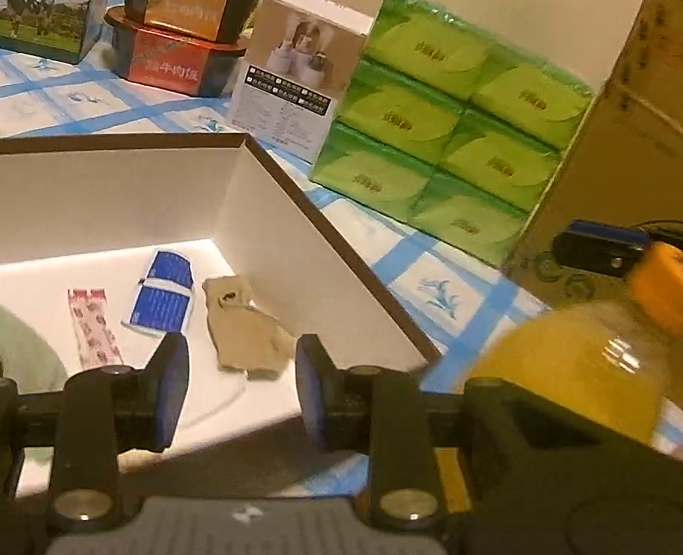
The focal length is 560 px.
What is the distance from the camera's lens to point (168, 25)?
2.121 feet

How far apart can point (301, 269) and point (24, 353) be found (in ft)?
0.693

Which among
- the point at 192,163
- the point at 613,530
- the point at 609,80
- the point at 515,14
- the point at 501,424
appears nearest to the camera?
the point at 613,530

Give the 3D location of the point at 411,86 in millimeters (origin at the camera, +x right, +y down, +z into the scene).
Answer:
(83, -210, 592)

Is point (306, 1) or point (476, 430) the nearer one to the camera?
point (476, 430)

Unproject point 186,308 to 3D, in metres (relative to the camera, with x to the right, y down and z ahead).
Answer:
(-0.123, 0.026, 0.435)

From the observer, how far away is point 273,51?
62.5 cm

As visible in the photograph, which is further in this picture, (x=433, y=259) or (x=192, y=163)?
(x=433, y=259)

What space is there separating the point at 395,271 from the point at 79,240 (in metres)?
0.323

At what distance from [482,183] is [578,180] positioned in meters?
0.117

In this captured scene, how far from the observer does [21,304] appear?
363 millimetres

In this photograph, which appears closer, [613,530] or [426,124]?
[613,530]

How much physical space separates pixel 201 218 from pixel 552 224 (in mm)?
406

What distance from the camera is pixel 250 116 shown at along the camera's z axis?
2.226 feet

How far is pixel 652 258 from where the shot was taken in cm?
17.2

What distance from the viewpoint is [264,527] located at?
59 mm

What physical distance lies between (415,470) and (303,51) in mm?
623

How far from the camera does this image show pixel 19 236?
36.8cm

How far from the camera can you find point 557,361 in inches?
7.44

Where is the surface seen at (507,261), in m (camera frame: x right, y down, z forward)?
(0.207, -0.016, 0.673)

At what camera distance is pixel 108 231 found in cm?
42.3

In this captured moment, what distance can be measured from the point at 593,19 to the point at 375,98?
63.3 cm

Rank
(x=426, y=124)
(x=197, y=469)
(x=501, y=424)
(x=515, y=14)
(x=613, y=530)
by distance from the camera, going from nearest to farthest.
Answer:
(x=613, y=530)
(x=501, y=424)
(x=197, y=469)
(x=426, y=124)
(x=515, y=14)
